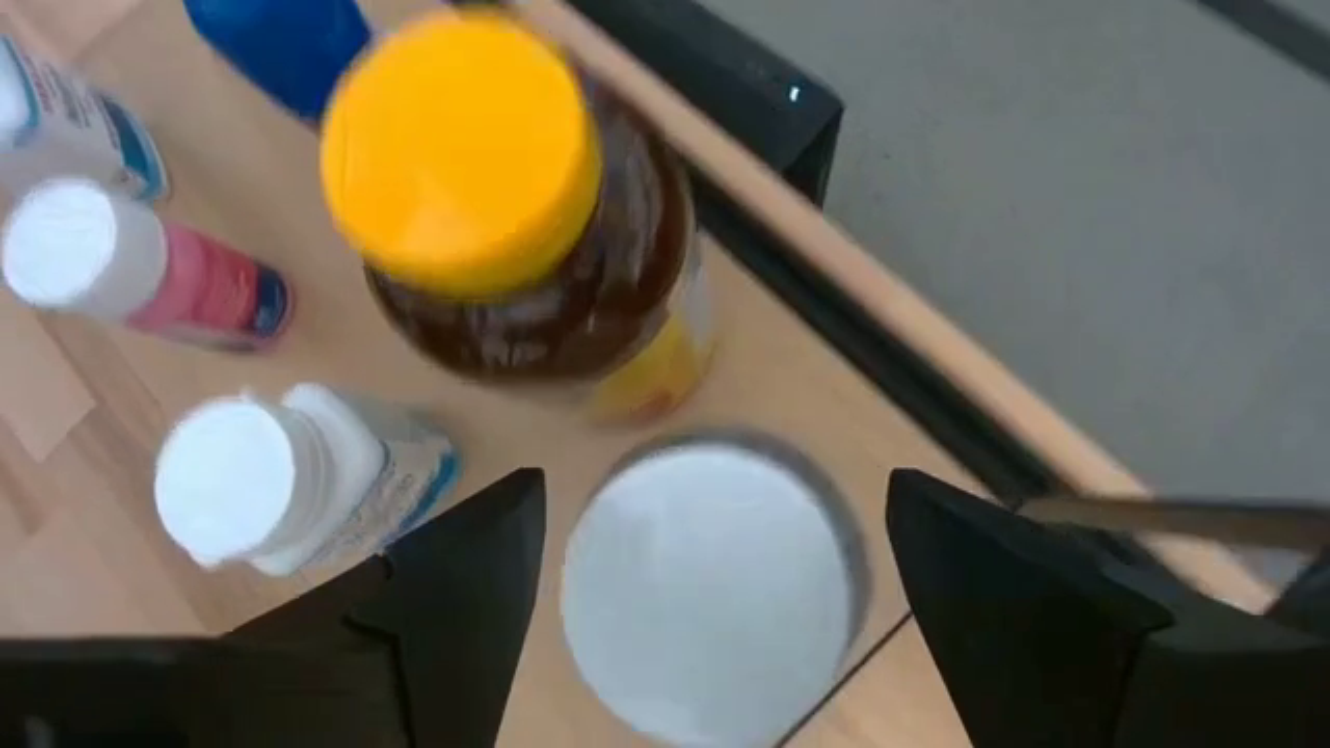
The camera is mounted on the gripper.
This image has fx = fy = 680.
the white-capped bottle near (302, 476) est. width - 48 mm
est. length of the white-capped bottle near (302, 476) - 89 mm
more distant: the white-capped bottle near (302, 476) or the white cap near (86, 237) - The white cap
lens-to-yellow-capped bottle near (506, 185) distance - 111 mm
